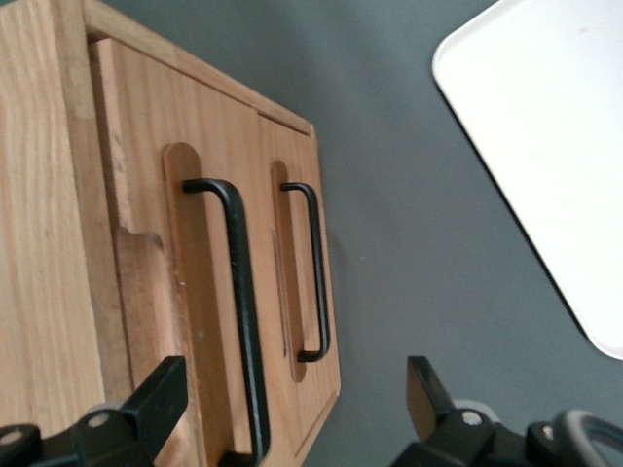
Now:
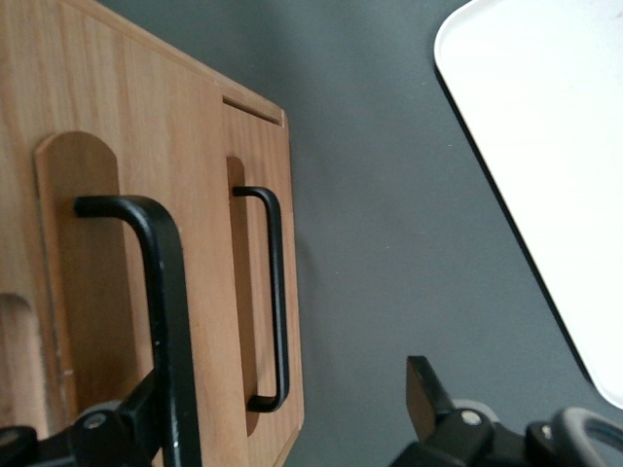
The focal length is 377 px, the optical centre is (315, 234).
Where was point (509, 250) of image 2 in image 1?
[508, 230]
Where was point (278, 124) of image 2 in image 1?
[309, 135]
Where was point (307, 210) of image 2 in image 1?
[335, 207]
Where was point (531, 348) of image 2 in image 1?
[534, 313]
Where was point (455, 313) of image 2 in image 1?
[465, 287]
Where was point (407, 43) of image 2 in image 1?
[411, 64]
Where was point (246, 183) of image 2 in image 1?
[289, 180]
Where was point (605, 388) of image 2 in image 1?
[603, 344]
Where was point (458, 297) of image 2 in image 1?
[467, 272]
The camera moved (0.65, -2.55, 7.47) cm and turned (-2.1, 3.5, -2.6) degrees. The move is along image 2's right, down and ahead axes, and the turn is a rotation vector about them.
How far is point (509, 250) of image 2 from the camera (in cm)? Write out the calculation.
Same point in image 1: (508, 230)
Lens distortion: small
Corrected for the turn = (508, 230) rotated by (2.1, -3.5, 2.6) degrees = (480, 224)
Disparity in x = 480 − 509 = -29 px
Pixels from centre = 480 − 315 = 165 px
Depth = (focal length × move right − pixels from centre × move ahead) ÷ disparity = (377 × 0.65 − 165 × 7.47) ÷ (-29) = (245.05 − 1232.55) ÷ (-29) = -987.5 ÷ (-29) = 34.1 cm
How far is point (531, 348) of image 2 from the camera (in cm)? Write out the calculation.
Same point in image 1: (534, 313)
Lens distortion: small
Corrected for the turn = (534, 313) rotated by (2.1, -3.5, 2.6) degrees = (499, 305)
Disparity in y = 305 − 348 = -43 px
Pixels from centre = 305 − 234 = 71 px
Depth = (focal length × move down − pixels from centre × move ahead) ÷ disparity = (377 × (-2.55) − 71 × 7.47) ÷ (-43) = (-961.35 − 530.37) ÷ (-43) = -1491.72 ÷ (-43) = 34.7 cm
